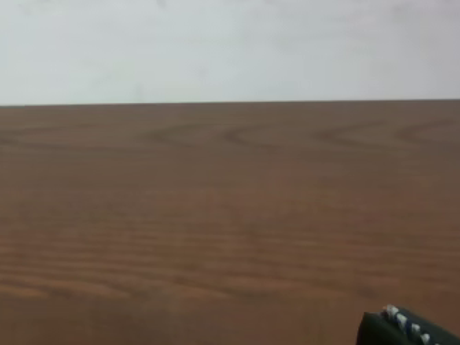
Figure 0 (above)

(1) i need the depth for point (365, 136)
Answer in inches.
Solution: Point (365, 136) sits about 21.5 inches away.
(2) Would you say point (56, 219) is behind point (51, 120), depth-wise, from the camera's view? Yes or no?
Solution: no
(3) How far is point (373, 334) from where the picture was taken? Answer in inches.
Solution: Roughly 4.1 inches.
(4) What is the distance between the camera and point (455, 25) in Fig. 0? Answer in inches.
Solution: It's 23.7 inches away.
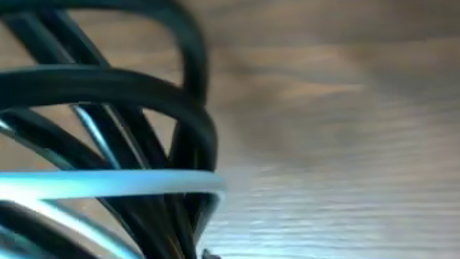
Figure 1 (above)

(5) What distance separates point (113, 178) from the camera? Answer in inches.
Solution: Somewhere near 3.1 inches.
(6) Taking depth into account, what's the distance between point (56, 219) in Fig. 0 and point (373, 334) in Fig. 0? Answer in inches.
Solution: 13.2 inches
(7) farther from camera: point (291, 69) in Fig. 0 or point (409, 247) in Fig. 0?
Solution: My answer is point (291, 69) in Fig. 0.
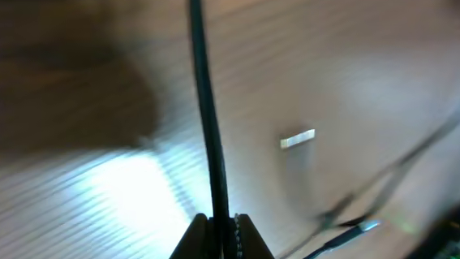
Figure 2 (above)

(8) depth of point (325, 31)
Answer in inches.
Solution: Estimated at 5.7 inches.
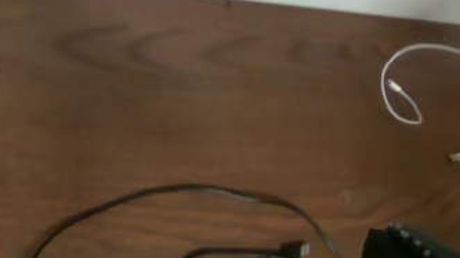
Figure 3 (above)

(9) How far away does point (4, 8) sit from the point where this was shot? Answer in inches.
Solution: I'd estimate 20.4 inches.
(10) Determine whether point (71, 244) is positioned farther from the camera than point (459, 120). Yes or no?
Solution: no
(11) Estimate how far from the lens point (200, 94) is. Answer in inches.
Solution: Roughly 22.8 inches from the viewpoint.
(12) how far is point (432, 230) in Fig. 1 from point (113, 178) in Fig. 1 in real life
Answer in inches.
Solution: Close to 7.1 inches.
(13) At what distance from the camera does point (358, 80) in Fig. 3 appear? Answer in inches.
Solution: 27.6 inches.
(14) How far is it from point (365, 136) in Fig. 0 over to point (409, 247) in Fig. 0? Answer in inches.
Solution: That's roughly 7.7 inches.
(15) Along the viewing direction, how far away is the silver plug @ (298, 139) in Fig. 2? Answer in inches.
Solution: About 6.4 inches from the camera.
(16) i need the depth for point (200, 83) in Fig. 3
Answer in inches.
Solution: About 23.1 inches.
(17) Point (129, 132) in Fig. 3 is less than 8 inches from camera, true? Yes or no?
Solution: no
